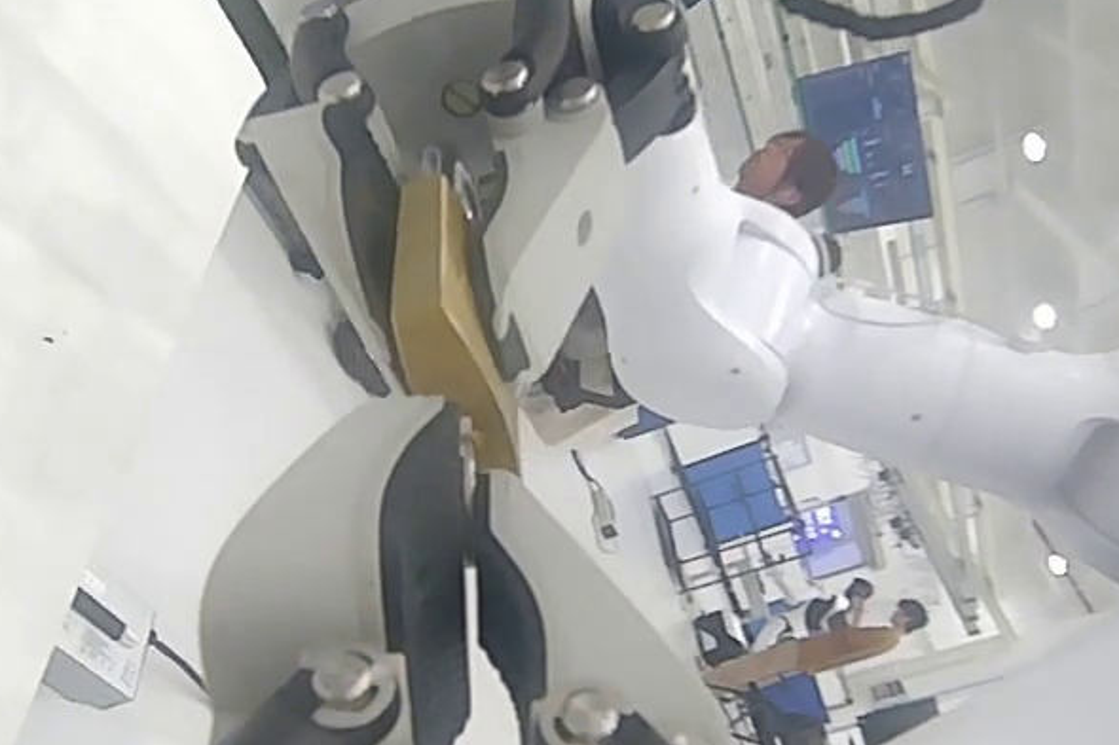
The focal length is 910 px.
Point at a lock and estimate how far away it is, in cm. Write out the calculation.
Pixel: (429, 304)
Endpoints: (391, 341), (481, 318)
Size in pixels = sqrt((481 - 391)^2 + (341 - 318)^2) = 93 px
Actual size ≈ 1.3 cm
Distance = focal length * actual size / size in pixels = 910 * 1.3 / 93 = 12.7 cm
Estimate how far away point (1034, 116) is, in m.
5.070
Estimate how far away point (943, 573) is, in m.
5.314
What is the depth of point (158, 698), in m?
1.241
